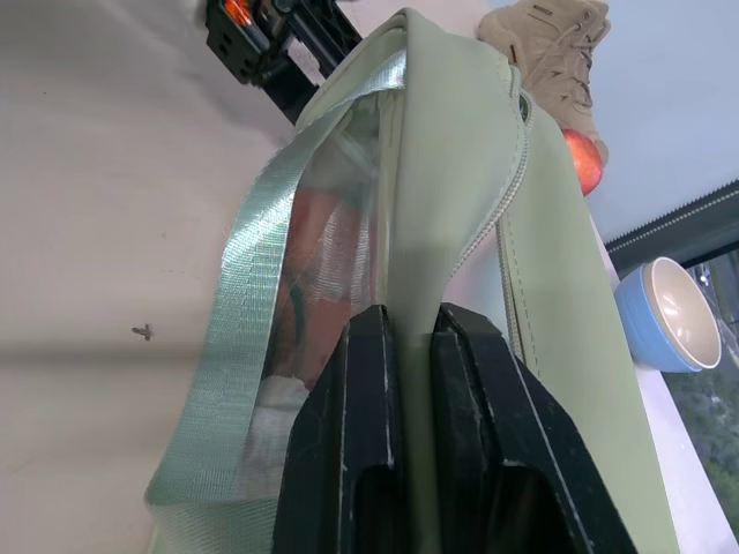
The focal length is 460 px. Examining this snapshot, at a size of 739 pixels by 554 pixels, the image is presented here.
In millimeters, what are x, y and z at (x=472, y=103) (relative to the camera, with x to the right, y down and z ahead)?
(28, -46, 121)

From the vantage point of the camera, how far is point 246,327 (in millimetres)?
120

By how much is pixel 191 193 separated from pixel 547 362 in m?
0.204

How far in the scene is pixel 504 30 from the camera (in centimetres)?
56.4

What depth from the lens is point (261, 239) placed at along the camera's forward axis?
125 millimetres

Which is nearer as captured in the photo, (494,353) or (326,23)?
(494,353)

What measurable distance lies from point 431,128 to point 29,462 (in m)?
0.176

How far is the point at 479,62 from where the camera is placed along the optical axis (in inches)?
5.42

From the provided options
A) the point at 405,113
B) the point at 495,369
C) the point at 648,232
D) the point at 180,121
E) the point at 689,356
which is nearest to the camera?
the point at 495,369

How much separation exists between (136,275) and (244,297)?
11.4 cm

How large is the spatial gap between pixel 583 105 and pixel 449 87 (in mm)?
521

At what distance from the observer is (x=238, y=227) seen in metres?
0.130

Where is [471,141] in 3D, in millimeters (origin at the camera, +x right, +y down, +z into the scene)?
(26, -33, 112)

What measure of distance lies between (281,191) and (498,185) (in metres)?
0.061

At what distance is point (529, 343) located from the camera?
0.377ft

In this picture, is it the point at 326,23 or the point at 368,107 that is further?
the point at 326,23

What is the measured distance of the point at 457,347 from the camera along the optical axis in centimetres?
7.4

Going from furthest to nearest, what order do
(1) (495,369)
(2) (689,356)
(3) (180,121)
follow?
(2) (689,356) → (3) (180,121) → (1) (495,369)

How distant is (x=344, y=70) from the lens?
0.560 feet

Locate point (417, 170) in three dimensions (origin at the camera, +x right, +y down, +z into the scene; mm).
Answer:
(11, -24, 101)

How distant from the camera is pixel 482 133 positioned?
0.115 metres

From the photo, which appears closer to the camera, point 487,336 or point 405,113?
point 487,336

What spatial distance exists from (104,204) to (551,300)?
0.203 meters
